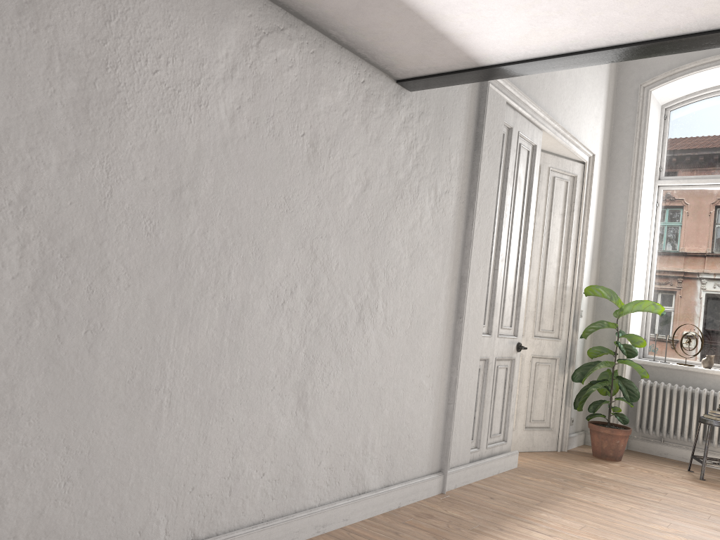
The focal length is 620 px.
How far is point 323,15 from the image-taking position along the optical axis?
2811mm

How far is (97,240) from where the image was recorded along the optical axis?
7.11 feet

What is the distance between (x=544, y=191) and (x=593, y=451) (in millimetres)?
2513

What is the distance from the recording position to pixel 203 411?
101 inches

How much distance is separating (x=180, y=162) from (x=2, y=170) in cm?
65

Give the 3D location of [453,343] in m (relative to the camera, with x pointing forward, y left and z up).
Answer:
(4.22, -0.64, -0.46)

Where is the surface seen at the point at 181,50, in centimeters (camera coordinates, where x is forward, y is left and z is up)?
(239, 68, 86)

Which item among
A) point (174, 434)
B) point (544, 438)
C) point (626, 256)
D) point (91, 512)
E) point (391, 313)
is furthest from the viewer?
point (626, 256)

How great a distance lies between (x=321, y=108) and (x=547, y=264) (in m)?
3.54

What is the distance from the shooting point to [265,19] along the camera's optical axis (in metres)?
2.71

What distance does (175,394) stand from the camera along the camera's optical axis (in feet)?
8.08

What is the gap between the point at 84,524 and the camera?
86.3 inches

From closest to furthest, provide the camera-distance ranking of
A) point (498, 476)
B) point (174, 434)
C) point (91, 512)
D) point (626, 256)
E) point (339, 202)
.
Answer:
1. point (91, 512)
2. point (174, 434)
3. point (339, 202)
4. point (498, 476)
5. point (626, 256)

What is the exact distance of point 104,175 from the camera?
2172mm

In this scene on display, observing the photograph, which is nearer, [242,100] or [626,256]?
[242,100]

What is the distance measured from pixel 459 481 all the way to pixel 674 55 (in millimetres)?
4919

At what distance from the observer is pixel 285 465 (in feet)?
9.80

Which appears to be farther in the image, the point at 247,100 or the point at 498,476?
the point at 498,476

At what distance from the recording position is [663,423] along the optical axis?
619cm

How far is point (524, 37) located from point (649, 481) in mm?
3998

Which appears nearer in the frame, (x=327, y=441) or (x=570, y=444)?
(x=327, y=441)

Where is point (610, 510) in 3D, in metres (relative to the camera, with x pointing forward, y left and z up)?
(4.19, -1.69, -1.58)

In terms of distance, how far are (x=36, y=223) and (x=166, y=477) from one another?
1.09 m
